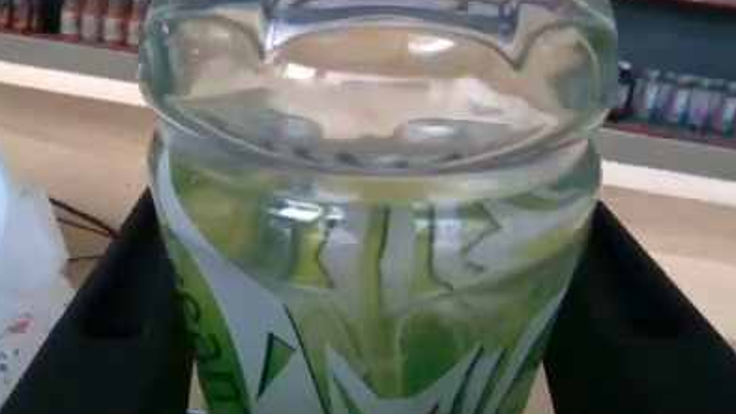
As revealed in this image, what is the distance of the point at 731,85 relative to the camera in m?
1.735

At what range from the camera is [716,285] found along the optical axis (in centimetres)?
60.1

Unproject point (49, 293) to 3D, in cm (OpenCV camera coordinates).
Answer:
(-19.5, 5.3, 35.9)

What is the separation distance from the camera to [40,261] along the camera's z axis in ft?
1.191

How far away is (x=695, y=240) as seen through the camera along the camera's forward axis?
0.585m

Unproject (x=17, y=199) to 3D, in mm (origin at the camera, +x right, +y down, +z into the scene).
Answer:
(-232, -5, 385)

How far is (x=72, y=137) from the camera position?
600 millimetres

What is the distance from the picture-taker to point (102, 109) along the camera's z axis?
58.6 cm

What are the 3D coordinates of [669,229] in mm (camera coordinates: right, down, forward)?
(273, 20, 583)

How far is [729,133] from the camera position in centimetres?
175.0

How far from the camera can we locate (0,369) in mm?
303

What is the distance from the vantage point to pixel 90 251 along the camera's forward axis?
0.562 metres
